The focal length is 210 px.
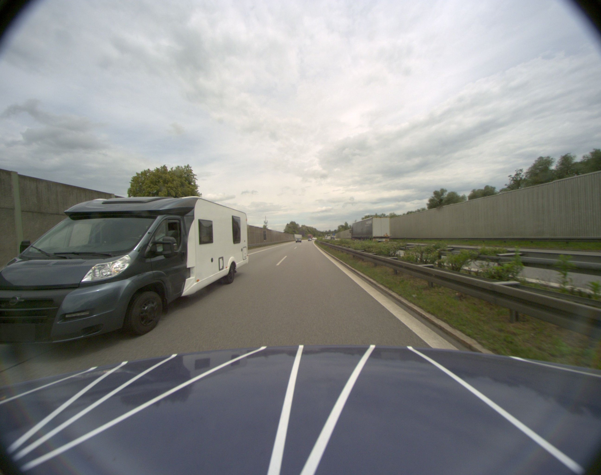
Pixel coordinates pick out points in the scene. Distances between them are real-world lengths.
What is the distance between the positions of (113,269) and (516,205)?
25114 millimetres

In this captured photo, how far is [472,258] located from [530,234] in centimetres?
1789

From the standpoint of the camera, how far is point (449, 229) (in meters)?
25.5

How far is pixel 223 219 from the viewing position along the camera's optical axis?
262 inches

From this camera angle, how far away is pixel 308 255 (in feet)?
61.1

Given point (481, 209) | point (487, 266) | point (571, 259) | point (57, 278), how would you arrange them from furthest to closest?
point (481, 209) → point (571, 259) → point (487, 266) → point (57, 278)

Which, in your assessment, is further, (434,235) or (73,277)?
(434,235)

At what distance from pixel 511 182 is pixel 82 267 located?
83320 millimetres

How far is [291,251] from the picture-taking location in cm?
2368

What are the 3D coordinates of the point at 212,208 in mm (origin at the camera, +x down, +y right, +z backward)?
(-865, -2488, -5910)

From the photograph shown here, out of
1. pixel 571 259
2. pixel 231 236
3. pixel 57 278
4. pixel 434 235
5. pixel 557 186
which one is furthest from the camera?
pixel 434 235

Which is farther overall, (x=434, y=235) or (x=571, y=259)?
(x=434, y=235)

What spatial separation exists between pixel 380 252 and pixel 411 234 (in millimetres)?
29698

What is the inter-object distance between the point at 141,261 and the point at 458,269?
9.19 meters

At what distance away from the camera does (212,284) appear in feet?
18.8

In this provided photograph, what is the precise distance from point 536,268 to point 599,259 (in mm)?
9861

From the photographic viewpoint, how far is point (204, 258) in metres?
5.35

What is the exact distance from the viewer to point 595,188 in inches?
494

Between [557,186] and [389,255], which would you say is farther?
[557,186]

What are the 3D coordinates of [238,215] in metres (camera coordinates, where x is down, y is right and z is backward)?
(-0.95, -2.44, -8.09)

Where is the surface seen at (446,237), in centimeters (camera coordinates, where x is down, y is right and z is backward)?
(-26, 1800, -2624)

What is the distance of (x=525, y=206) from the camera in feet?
54.5

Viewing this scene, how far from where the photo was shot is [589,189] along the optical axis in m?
12.9
